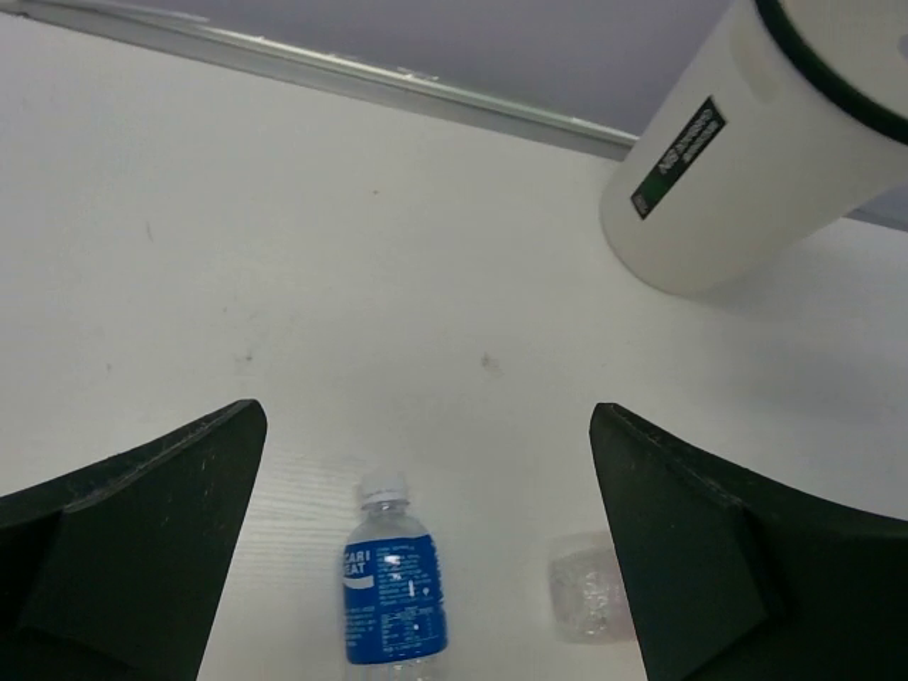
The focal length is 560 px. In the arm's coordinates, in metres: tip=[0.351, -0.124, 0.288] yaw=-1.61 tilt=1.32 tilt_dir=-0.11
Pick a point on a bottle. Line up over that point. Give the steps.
Bottle: at (395, 632)
Spot straight below the gripper: (337, 527)
Error right in the picture ~ 0.034 m
Error up in the picture ~ -0.064 m
Picture right, in the arm's axes = (cos(yaw), sin(yaw)) = (cos(-1.61), sin(-1.61)) = (-0.039, -0.999)
Picture up, in the arm's axes = (-sin(yaw), cos(yaw)) = (0.999, -0.039)
Move = error right * picture right + error up * picture up = 0.034 * (-0.039, -0.999) + (-0.064) * (0.999, -0.039) = (-0.065, -0.031) m
New position = tip + move = (0.351, -0.124) + (-0.065, -0.031) = (0.286, -0.155) m
Distance to move = sqrt((-0.065)**2 + (-0.031)**2) = 0.072 m
Lined up to begin with (within 0.02 m)? 0.072 >= 0.02, so no
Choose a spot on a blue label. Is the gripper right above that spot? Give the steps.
Blue label: at (392, 582)
Spot straight below the gripper: (337, 527)
Error right in the picture ~ 0.030 m
Error up in the picture ~ -0.037 m
Picture right, in the arm's axes = (cos(yaw), sin(yaw)) = (cos(-1.61), sin(-1.61)) = (-0.039, -0.999)
Picture up, in the arm's axes = (-sin(yaw), cos(yaw)) = (0.999, -0.039)
Move = error right * picture right + error up * picture up = 0.030 * (-0.039, -0.999) + (-0.037) * (0.999, -0.039) = (-0.038, -0.029) m
New position = tip + move = (0.351, -0.124) + (-0.038, -0.029) = (0.313, -0.153) m
Distance to move = sqrt((-0.038)**2 + (-0.029)**2) = 0.048 m
Lined up (within 0.02 m)? 0.048 >= 0.02, so no
